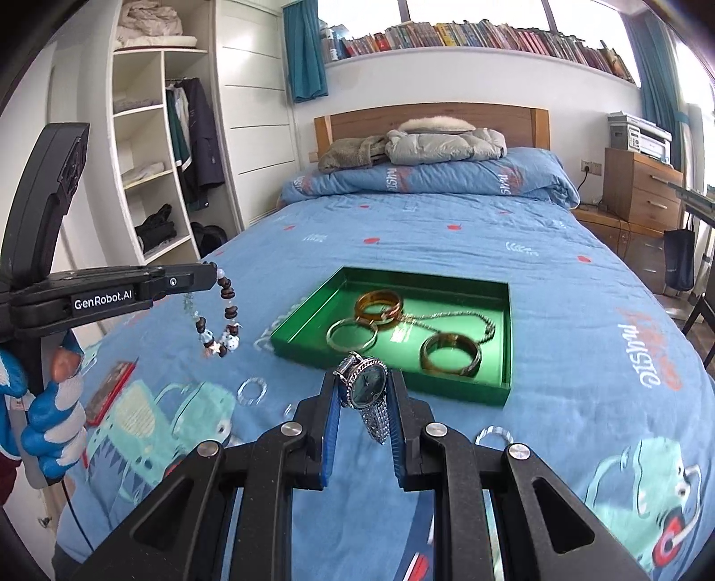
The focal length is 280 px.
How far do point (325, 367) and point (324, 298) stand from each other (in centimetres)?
16.1

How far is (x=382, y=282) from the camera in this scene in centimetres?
49.1

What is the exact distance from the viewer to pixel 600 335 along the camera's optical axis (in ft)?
0.998

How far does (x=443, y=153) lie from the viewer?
3.644 ft

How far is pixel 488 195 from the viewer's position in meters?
1.123

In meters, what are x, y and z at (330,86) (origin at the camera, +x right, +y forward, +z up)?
(-0.238, 1.485, 1.537)

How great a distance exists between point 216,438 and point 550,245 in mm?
816

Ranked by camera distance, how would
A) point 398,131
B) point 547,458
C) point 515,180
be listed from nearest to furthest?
point 547,458 < point 515,180 < point 398,131

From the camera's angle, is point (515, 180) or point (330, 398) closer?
point (330, 398)

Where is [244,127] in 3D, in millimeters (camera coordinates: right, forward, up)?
(-726, 1309, 1084)

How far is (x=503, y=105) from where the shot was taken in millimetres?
1178

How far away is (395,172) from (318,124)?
884mm

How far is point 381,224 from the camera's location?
825mm

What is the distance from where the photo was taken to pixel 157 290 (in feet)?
0.393

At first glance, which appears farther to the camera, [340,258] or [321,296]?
[340,258]

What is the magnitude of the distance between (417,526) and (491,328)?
27.0 centimetres

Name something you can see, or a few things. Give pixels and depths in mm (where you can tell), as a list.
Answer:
- blue-and-white glove (53,428)
- dark green dial (367,379): 118 mm
- strand (220,319)
- thin gold hoop bangle (351,336)
- silver chain necklace (464,318)

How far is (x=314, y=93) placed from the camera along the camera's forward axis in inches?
57.30
